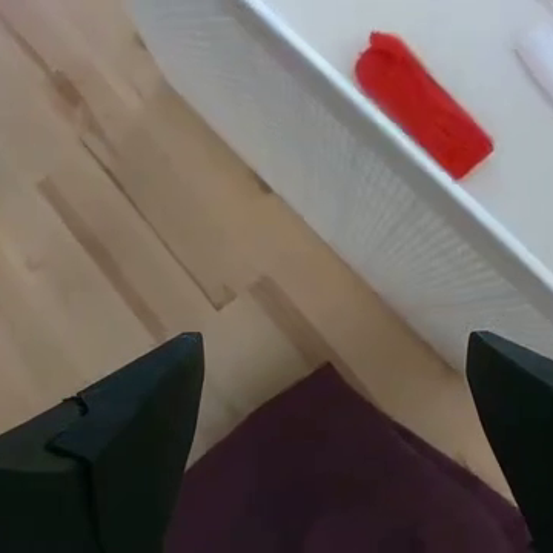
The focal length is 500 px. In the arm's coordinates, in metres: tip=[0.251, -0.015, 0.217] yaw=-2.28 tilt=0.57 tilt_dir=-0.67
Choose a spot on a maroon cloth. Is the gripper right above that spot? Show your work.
Maroon cloth: at (320, 483)
Where the gripper would land: (330, 376)
Gap right in the image: about -0.006 m
Gap up in the image: about -0.054 m
Image right, in the arm's axes = (cos(yaw), sin(yaw)) = (cos(-2.28), sin(-2.28)) = (-0.651, -0.759)
Image up, in the arm's axes = (-sin(yaw), cos(yaw)) = (0.759, -0.651)
Move = gap right * image right + gap up * image up = -0.006 * (-0.651, -0.759) + (-0.054) * (0.759, -0.651) = (-0.037, 0.040) m
Target = tip + move = (0.251, -0.015) + (-0.037, 0.040) = (0.214, 0.025) m
Distance to move = sqrt((-0.037)^2 + 0.040^2) = 0.054 m
Lined up (within 0.02 m)? 0.054 >= 0.02, so no
